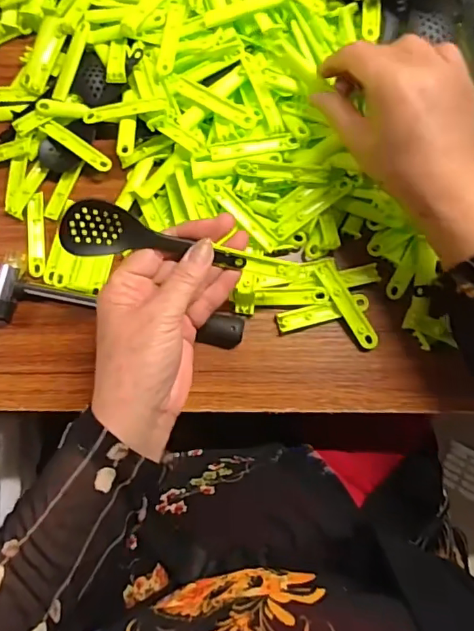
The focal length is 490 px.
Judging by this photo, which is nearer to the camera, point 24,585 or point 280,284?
point 24,585

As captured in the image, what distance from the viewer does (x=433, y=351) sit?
409 millimetres

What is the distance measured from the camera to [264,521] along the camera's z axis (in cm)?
41.0

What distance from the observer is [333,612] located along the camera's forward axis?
0.977 feet

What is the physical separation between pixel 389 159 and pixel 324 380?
18.0cm

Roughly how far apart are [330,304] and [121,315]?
0.18 m

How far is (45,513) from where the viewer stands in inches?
11.73

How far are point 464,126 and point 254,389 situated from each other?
0.24 meters

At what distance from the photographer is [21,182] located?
1.324 feet

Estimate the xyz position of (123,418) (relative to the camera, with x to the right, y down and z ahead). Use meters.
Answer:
(-0.070, 0.060, 0.298)

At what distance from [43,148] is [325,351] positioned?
0.987 ft

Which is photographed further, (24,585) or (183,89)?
(183,89)

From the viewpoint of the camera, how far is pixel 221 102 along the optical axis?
1.283 ft

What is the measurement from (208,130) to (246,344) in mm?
191

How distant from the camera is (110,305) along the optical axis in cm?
31.4

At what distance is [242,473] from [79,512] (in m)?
0.17

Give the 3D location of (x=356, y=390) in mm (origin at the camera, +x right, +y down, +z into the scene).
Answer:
(92, 56, 410)

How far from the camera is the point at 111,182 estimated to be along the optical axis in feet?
1.36

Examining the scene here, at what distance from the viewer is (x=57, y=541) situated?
0.30 meters

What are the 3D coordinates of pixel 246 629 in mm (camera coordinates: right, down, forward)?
(2, 150, 261)
